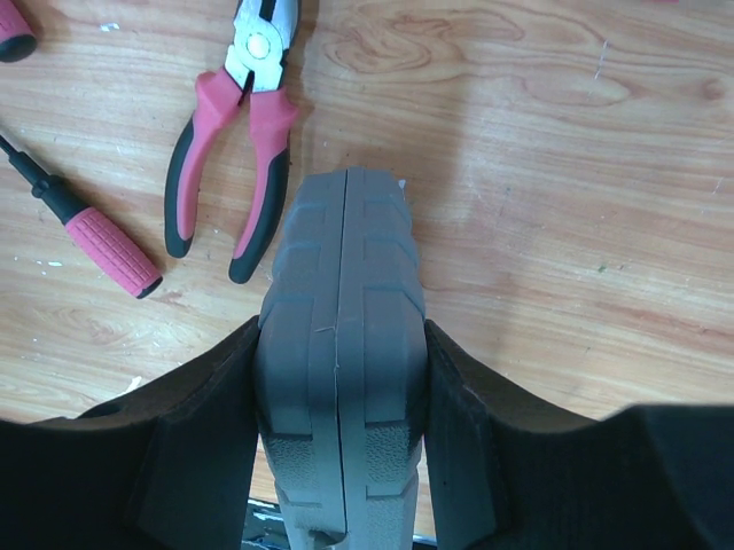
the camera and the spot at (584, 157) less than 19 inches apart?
yep
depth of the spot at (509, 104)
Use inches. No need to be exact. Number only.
8
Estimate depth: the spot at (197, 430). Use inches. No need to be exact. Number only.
3
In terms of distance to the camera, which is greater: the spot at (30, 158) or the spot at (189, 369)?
spot at (30, 158)
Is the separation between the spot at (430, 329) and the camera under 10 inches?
yep
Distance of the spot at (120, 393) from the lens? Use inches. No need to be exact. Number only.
13
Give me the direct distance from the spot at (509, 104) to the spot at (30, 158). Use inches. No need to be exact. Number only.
10
